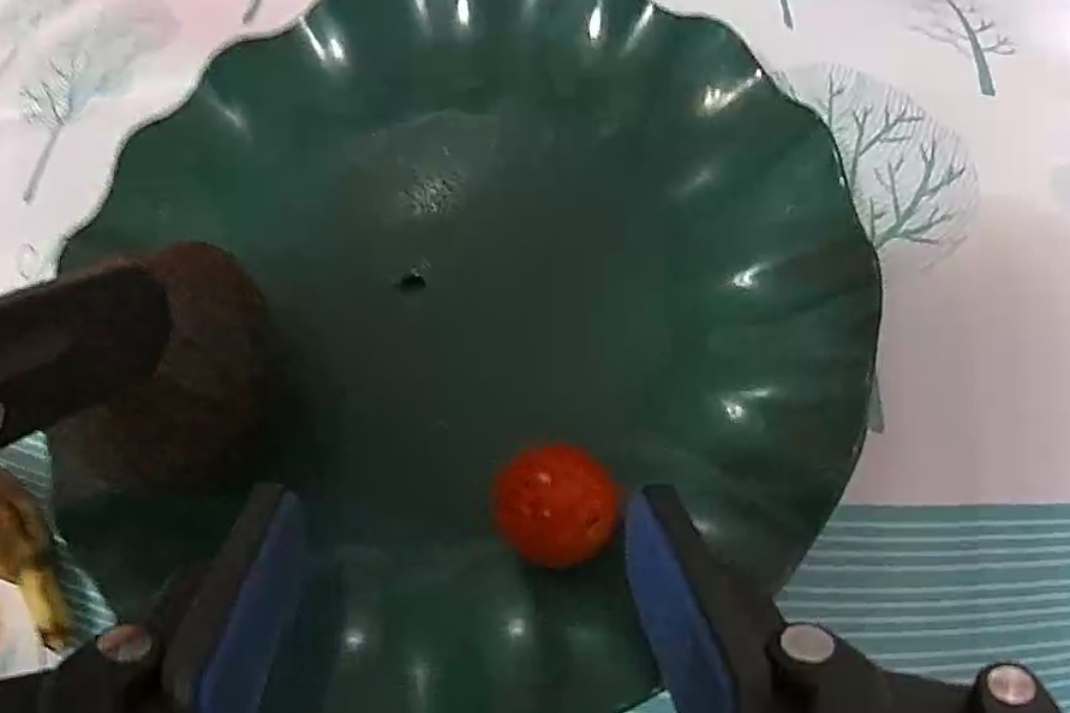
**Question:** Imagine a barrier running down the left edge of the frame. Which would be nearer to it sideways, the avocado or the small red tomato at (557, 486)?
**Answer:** the avocado

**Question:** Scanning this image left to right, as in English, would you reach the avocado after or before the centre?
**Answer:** before

